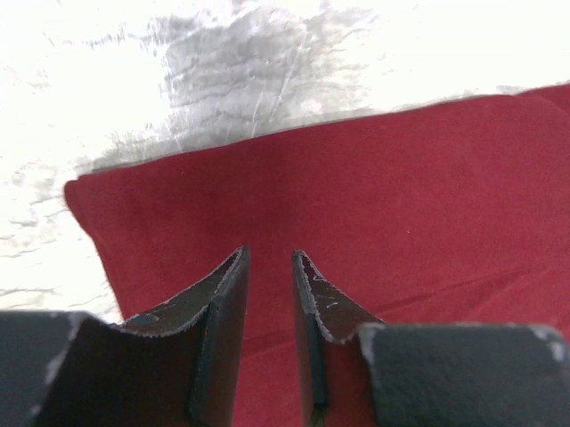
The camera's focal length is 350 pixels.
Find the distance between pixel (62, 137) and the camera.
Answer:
0.155 m
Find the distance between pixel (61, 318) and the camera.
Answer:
0.034 m
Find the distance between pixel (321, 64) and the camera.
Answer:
0.171 m
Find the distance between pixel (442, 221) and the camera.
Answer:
0.215 m
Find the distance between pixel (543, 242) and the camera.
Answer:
0.244 m
